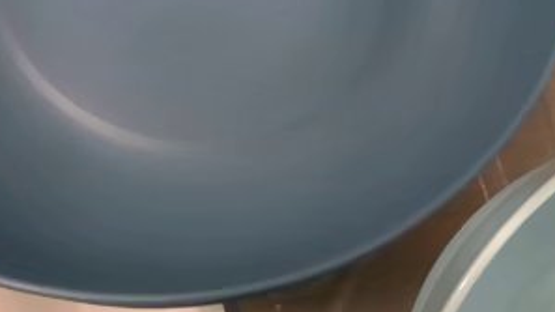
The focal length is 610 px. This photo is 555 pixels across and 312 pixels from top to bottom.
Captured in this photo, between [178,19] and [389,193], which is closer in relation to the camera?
[389,193]

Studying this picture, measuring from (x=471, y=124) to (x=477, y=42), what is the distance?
0.106 ft

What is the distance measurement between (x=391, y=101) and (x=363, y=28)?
0.03m

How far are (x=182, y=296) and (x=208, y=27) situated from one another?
0.326 feet

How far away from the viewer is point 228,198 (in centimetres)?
17.7

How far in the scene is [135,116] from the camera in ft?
0.63

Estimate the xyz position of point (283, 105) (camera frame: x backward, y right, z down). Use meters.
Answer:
(-0.193, 0.003, -0.015)

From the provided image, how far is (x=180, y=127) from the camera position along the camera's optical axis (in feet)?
0.63

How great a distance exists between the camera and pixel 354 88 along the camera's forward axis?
190 millimetres

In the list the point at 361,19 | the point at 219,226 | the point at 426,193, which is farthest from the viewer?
the point at 361,19

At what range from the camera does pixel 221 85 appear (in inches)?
7.69

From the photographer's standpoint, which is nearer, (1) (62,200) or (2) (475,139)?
(2) (475,139)

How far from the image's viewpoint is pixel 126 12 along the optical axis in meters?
0.20

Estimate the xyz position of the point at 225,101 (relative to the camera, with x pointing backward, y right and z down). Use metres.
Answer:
(-0.194, -0.015, -0.016)

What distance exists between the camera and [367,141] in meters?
0.18

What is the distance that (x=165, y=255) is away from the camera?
15.8 cm

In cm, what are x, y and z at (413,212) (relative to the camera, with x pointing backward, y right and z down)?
(-13.0, 3.0, 1.2)

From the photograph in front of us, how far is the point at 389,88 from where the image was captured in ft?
0.60

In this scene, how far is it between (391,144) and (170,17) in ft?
0.26

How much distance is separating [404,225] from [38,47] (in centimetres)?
12.5

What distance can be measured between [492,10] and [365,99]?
46 millimetres

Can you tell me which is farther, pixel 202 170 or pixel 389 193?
pixel 202 170

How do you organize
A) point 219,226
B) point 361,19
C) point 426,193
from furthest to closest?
point 361,19 > point 219,226 > point 426,193
